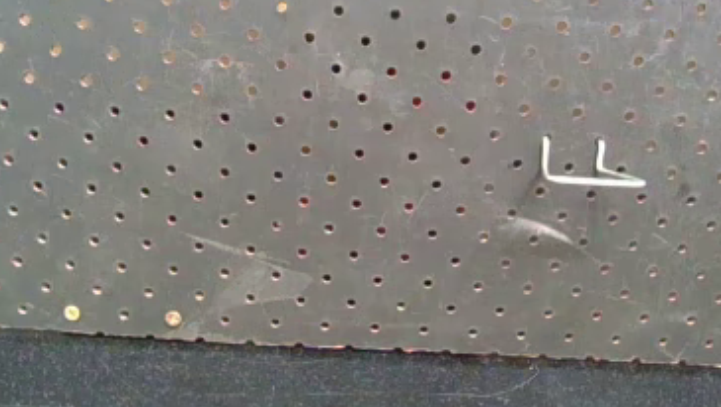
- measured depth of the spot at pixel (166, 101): 31 cm
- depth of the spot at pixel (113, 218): 32 cm
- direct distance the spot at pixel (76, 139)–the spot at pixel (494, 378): 24 cm
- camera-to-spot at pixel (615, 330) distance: 33 cm
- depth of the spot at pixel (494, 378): 32 cm
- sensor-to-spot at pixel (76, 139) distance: 31 cm
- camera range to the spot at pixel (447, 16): 30 cm
